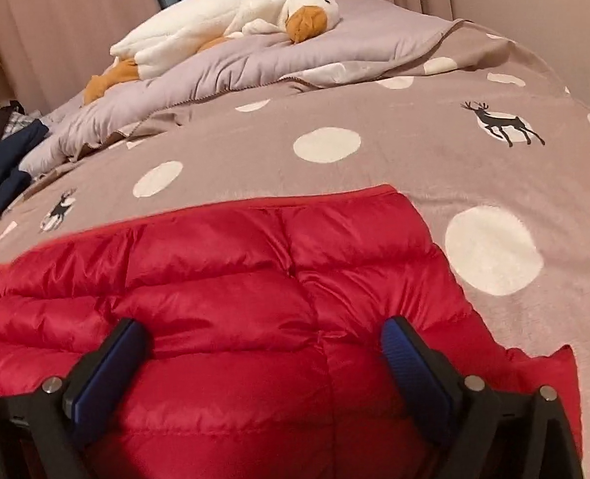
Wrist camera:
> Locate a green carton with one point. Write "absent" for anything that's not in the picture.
absent
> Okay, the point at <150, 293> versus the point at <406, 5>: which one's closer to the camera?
The point at <150, 293>
